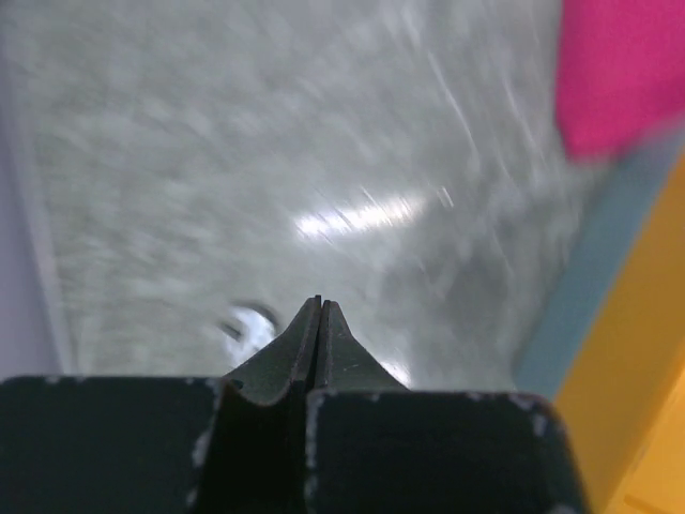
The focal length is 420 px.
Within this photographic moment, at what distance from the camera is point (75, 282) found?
0.353 meters

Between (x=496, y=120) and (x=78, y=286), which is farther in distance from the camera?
(x=78, y=286)

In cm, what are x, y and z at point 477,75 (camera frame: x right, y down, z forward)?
(8.9, -12.0, 27.1)

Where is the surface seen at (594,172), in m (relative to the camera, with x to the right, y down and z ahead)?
(0.160, -0.055, 0.262)

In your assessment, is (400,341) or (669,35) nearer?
(669,35)

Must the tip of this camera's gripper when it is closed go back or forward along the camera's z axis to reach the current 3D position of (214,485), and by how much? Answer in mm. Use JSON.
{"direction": "back", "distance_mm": 113}

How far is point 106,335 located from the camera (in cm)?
35.0

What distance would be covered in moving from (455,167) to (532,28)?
9.7cm

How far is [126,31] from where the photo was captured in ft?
1.055

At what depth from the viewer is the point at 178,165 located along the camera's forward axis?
0.322 metres

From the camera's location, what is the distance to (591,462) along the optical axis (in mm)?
174

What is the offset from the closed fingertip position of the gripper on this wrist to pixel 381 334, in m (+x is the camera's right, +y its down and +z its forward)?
(0.035, 0.036, 0.151)

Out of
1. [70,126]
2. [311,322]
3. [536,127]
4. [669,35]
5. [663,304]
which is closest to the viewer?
[311,322]

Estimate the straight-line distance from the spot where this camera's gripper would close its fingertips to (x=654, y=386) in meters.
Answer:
0.124

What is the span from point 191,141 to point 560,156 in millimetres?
261

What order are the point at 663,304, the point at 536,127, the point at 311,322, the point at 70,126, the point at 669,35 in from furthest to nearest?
1. the point at 70,126
2. the point at 536,127
3. the point at 669,35
4. the point at 663,304
5. the point at 311,322

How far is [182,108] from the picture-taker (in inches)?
12.49

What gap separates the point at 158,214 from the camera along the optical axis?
0.330 m

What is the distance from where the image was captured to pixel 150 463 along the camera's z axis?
0.030 meters

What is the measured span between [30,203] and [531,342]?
41.5 cm

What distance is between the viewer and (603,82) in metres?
0.231

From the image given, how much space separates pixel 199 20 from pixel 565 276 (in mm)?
316

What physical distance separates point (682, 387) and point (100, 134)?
0.393 metres

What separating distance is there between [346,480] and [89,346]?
1.296 feet

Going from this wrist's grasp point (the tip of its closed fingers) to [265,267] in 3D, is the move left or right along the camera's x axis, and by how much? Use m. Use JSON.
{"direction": "left", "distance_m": 0.050}

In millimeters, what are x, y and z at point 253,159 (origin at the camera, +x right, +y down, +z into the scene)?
(-65, -74, 309)

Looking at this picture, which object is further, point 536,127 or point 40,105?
point 40,105
